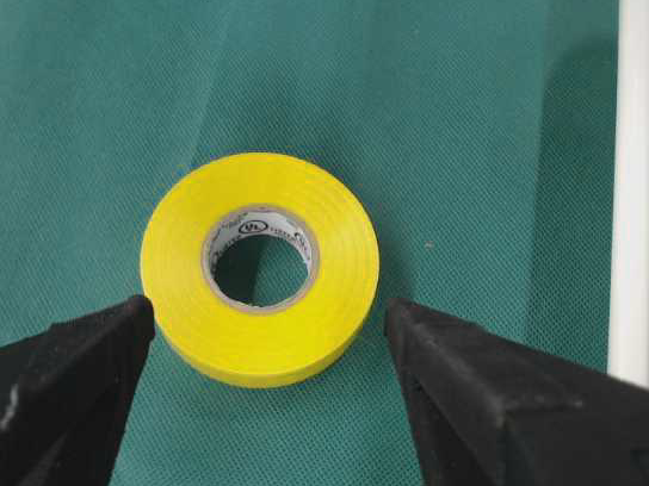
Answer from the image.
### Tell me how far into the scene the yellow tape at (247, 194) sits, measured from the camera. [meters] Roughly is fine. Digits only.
0.25

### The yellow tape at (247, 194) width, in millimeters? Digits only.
73

